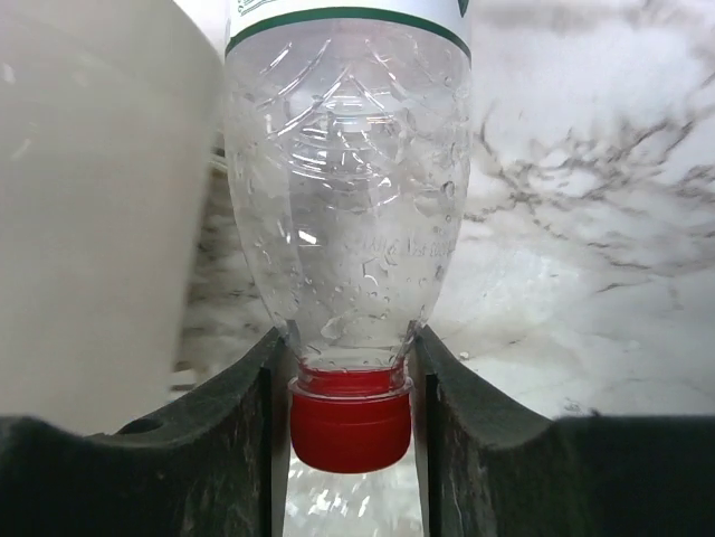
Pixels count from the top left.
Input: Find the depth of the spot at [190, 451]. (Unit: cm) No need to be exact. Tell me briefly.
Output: Somewhere near 6 cm.
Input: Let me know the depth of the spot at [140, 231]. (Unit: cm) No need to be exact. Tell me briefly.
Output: Approximately 15 cm.
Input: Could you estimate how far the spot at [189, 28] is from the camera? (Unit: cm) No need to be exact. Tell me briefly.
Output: It's about 15 cm away.
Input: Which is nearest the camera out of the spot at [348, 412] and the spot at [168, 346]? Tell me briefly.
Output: the spot at [348, 412]
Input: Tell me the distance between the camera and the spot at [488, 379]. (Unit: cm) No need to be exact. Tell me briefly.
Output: Around 24 cm.
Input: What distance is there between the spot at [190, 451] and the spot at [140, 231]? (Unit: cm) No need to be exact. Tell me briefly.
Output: Straight line: 11 cm.
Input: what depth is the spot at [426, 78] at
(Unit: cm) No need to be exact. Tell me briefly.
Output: The spot at [426, 78] sits about 10 cm away.
